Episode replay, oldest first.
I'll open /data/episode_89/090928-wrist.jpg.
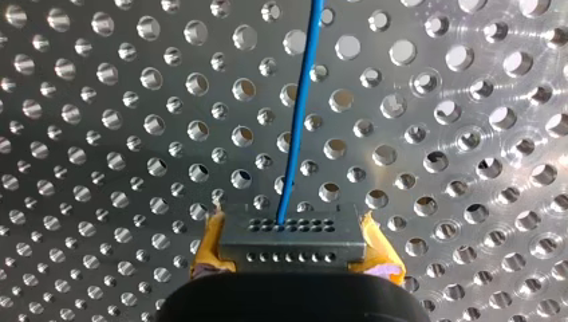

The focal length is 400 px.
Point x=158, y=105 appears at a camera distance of 175 mm.
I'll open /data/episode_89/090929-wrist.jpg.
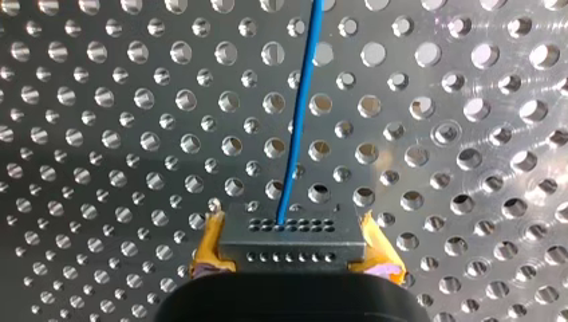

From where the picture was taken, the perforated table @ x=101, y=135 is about 194 mm away.
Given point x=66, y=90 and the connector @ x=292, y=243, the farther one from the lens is point x=66, y=90.
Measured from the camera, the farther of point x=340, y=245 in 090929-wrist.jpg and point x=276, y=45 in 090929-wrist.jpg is point x=276, y=45 in 090929-wrist.jpg.
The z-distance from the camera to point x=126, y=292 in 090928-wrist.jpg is 220 mm.
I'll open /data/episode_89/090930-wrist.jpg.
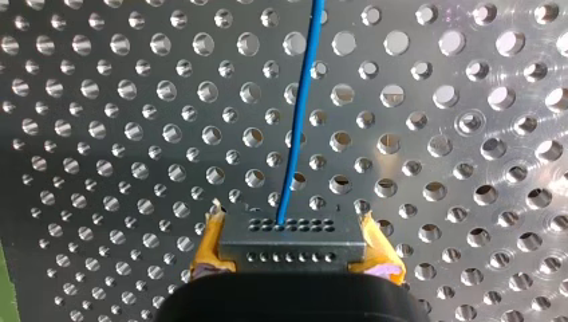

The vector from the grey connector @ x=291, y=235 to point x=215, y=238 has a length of 25 mm.
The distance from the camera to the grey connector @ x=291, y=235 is 116 mm.
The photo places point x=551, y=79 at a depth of 149 mm.
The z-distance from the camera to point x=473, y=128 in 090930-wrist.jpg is 161 mm.
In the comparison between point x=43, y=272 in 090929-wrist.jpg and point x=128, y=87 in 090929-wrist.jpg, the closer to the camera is point x=128, y=87 in 090929-wrist.jpg.
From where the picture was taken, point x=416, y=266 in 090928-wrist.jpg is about 182 mm away.
